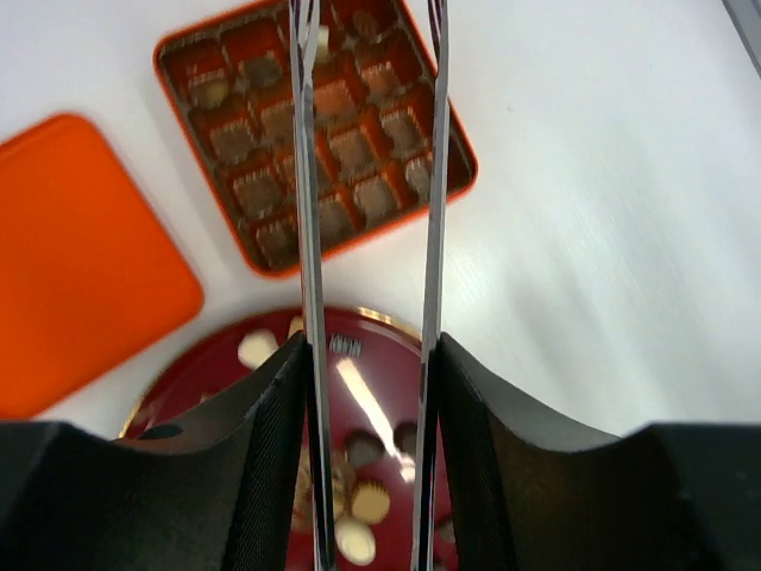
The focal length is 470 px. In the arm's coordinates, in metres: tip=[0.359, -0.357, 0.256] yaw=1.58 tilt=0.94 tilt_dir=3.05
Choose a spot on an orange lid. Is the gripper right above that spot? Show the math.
Orange lid: at (96, 282)
Spot straight below the gripper: (336, 326)
Gap right in the picture: about -0.186 m
Gap up in the picture: about 0.034 m
Picture right, in the arm's axes = (cos(yaw), sin(yaw)) = (cos(1.58), sin(1.58)) = (-0.009, 1.000)
Picture up, in the arm's axes = (-sin(yaw), cos(yaw)) = (-1.000, -0.009)
Move = gap right * picture right + gap up * picture up = -0.186 * (-0.009, 1.000) + 0.034 * (-1.000, -0.009) = (-0.032, -0.186) m
New position = tip + move = (0.359, -0.357) + (-0.032, -0.186) = (0.327, -0.543) m
Distance to move = sqrt((-0.032)^2 + (-0.186)^2) = 0.189 m
Lined up (within 0.02 m)? 0.189 >= 0.02, so no
